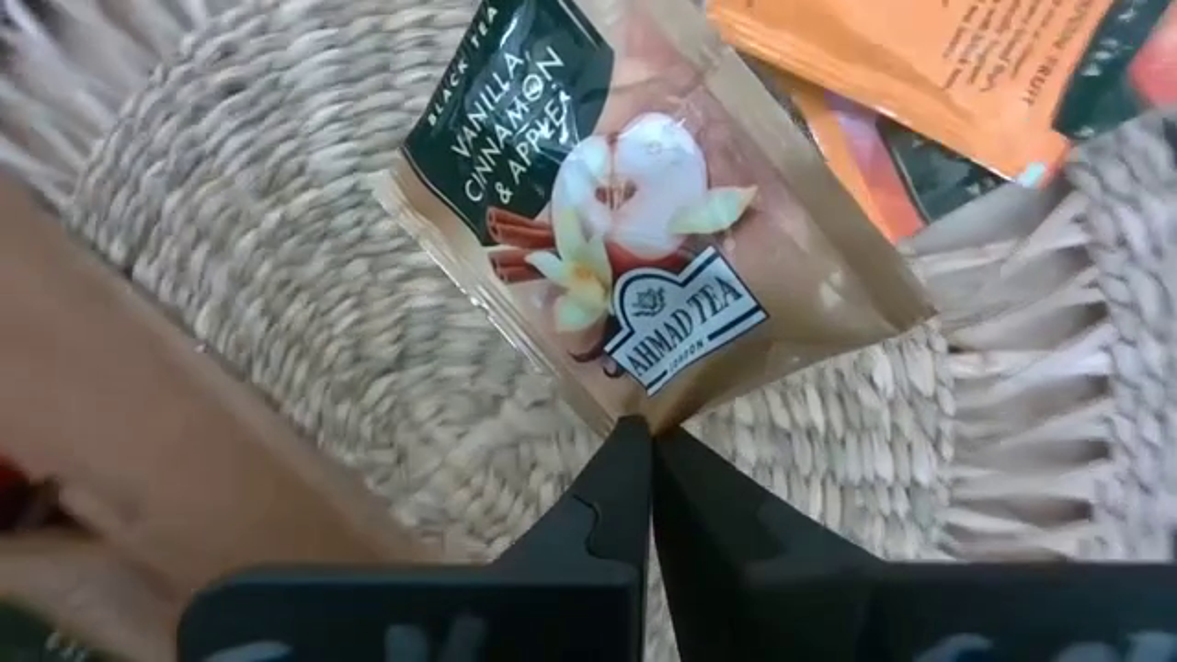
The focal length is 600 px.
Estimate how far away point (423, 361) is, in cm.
15.5
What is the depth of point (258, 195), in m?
0.150
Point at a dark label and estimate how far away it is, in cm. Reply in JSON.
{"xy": [517, 102], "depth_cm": 9.9}
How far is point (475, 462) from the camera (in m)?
0.160
